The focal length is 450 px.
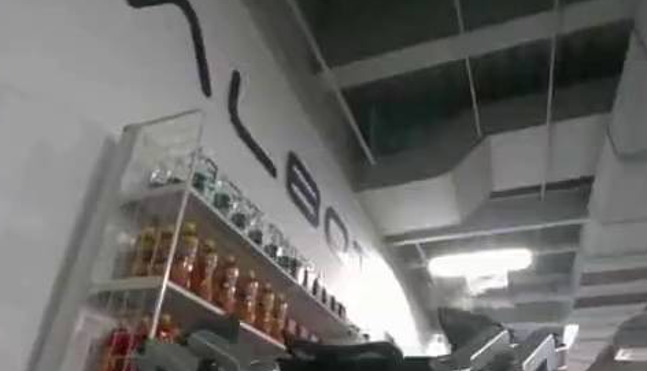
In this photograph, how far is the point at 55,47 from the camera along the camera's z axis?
122.6 centimetres

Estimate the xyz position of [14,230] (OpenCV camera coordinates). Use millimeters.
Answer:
(-724, 106, 1000)

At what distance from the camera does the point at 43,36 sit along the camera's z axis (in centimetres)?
119.4

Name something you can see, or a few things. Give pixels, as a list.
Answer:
- ceiling lamp (481, 263)

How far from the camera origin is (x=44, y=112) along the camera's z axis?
1145 millimetres

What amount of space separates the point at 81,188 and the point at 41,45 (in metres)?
0.401

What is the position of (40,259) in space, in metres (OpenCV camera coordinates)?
(-0.689, 0.180, 1.040)

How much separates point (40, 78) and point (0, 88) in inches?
4.83

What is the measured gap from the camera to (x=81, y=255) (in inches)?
44.78

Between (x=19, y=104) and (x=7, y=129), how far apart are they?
79 mm

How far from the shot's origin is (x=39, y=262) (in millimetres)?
1038

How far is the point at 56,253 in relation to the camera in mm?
1086

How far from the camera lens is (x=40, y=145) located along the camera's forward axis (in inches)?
43.73

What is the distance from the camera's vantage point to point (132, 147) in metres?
1.351

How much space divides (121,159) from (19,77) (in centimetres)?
33.8
